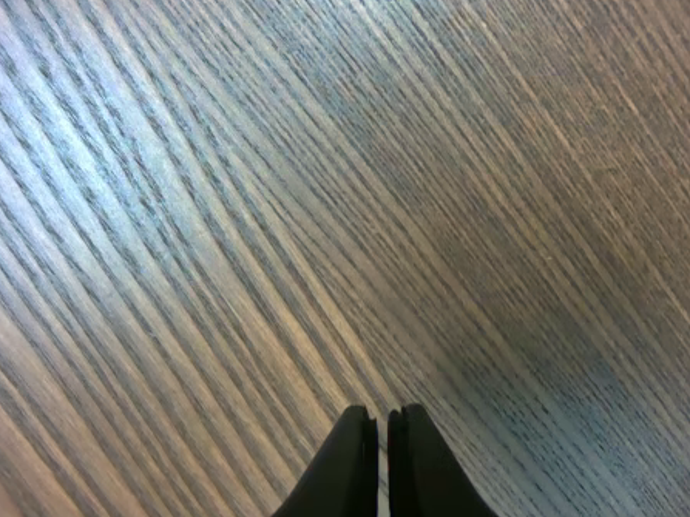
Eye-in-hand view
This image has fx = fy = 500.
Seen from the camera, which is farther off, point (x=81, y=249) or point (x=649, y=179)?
Point (x=81, y=249)
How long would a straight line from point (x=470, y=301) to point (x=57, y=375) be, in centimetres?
~11 cm
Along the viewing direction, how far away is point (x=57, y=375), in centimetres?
~14 cm
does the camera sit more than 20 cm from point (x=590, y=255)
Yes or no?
No
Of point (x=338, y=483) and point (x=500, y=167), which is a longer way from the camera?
Point (x=500, y=167)
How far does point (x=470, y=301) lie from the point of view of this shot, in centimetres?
~11 cm
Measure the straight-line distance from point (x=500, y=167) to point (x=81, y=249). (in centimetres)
~10 cm
